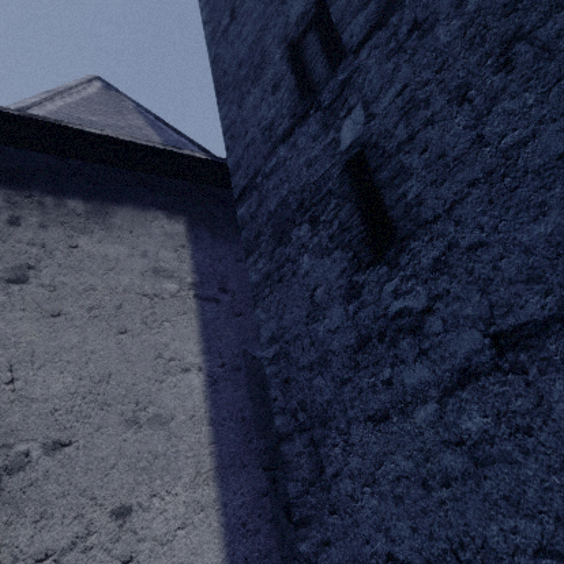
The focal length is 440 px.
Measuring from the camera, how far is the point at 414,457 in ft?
8.57

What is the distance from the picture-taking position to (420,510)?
2571 millimetres

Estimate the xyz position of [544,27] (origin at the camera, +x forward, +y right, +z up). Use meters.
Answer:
(1.97, 1.35, 1.30)

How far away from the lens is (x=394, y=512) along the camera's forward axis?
8.96 feet

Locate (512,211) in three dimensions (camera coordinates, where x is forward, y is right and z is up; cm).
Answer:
(211, 120, 36)

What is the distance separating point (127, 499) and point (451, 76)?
3.94 meters

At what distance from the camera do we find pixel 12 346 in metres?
3.88

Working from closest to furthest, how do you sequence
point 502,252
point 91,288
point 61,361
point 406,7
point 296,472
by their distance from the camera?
1. point 502,252
2. point 406,7
3. point 296,472
4. point 61,361
5. point 91,288

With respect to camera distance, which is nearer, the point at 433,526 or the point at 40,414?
the point at 433,526

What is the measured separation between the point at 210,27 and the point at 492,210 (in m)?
5.15

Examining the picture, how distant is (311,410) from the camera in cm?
345

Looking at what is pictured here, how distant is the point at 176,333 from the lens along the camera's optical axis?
464cm

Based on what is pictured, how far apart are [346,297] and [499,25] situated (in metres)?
1.97

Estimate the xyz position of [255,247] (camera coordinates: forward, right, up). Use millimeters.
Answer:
(4318, -240, 363)

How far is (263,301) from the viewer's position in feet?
13.5

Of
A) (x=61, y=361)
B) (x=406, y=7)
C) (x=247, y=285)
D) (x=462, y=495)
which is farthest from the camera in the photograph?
(x=247, y=285)

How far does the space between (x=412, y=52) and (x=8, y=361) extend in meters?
3.88

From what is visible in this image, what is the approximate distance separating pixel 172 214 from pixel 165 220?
0.41 feet

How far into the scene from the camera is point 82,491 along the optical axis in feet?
12.2

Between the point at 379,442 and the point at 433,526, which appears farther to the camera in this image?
the point at 379,442

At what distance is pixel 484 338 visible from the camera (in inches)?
88.3

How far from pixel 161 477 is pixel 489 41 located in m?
4.10

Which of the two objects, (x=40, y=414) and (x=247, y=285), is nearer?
(x=40, y=414)
